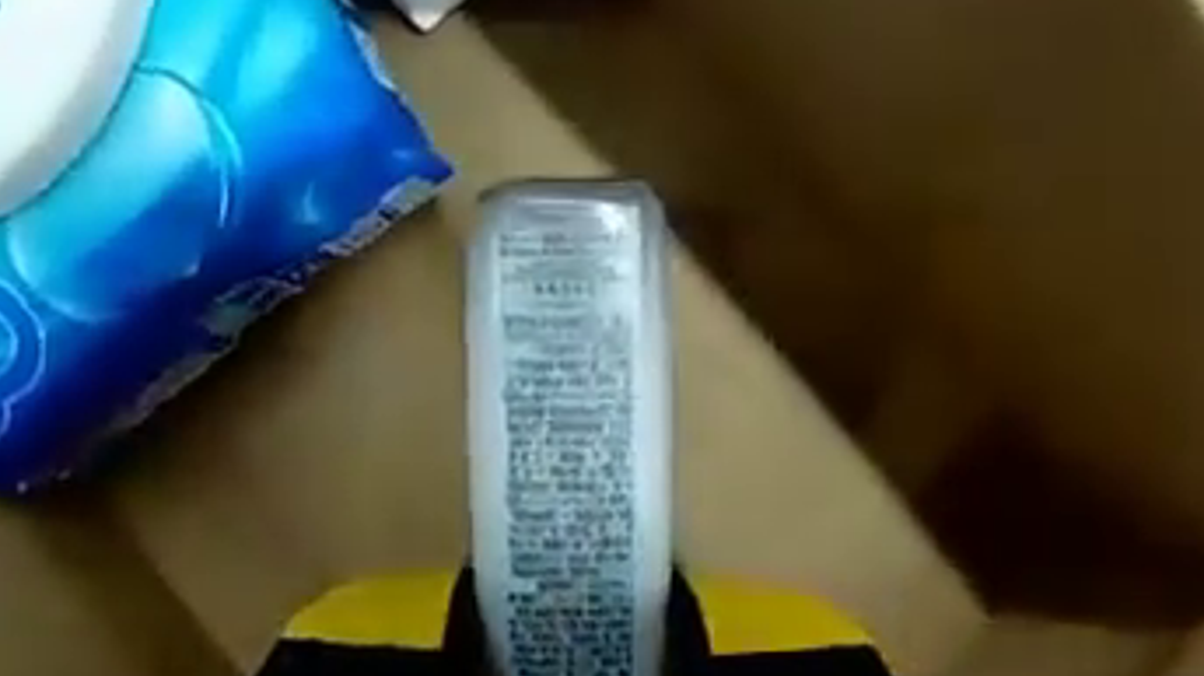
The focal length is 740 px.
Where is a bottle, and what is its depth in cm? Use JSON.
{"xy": [572, 257], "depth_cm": 9.7}
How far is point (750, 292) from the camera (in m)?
0.124
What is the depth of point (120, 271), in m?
0.082
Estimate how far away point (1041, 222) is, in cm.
7.1
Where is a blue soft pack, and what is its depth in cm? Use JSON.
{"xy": [106, 110], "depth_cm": 7.5}
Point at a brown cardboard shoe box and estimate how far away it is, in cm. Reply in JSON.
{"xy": [1044, 145], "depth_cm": 6.2}
